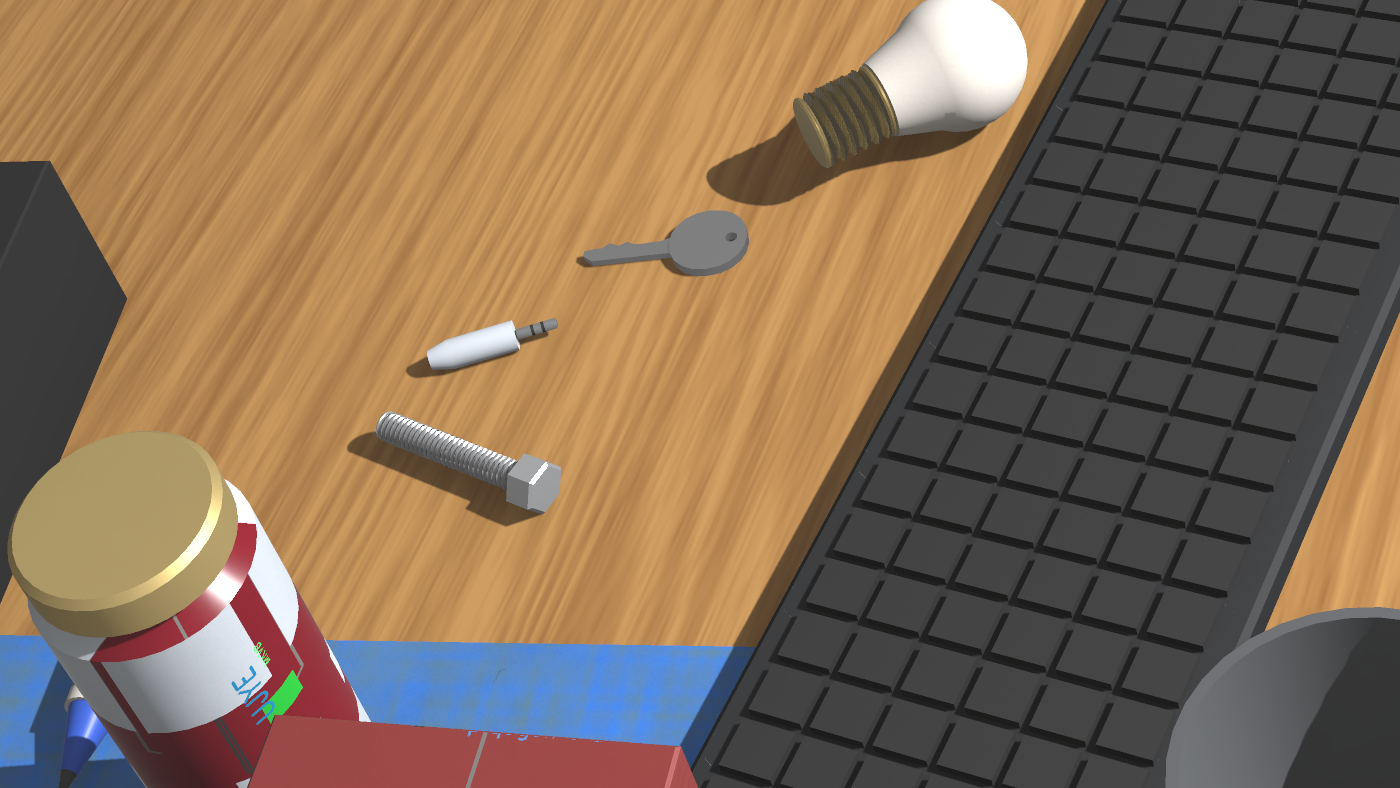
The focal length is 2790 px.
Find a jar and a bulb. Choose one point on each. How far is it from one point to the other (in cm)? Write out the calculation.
Jar: pixel (171, 609), depth ≈ 67.4 cm
Bulb: pixel (921, 80), depth ≈ 89.1 cm
Offset in the image plane ≈ 25.0 cm
Depth offset = 89.1 - 67.4 = 21.7 cm
Total distance = sqrt(offset in the image plane^2 + depth offset^2) = sqrt(25.0^2 + 21.7^2) = 33.1 cm
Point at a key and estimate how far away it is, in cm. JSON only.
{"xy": [687, 245], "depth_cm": 91.0}
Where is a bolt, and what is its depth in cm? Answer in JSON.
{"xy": [476, 461], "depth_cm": 85.9}
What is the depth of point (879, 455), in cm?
82.0
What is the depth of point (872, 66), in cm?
89.8
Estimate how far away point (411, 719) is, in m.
0.813
